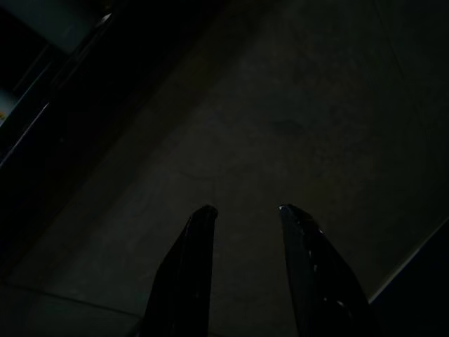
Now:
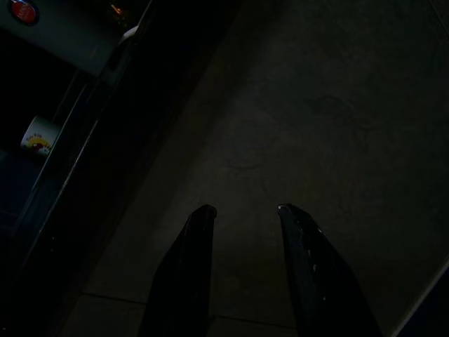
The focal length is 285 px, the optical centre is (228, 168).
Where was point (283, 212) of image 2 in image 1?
on the gripper
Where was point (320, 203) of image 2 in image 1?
[270, 223]
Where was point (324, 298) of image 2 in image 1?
on the gripper
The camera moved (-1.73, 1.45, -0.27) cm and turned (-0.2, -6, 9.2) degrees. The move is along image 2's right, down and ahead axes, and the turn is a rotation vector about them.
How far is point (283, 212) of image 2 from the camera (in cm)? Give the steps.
Match in image 1: it moves with the camera, so can't triangulate
Depth by eye ≈ 10.4 cm
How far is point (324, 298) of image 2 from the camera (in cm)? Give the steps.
Match in image 1: it moves with the camera, so can't triangulate
Depth by eye ≈ 6.6 cm
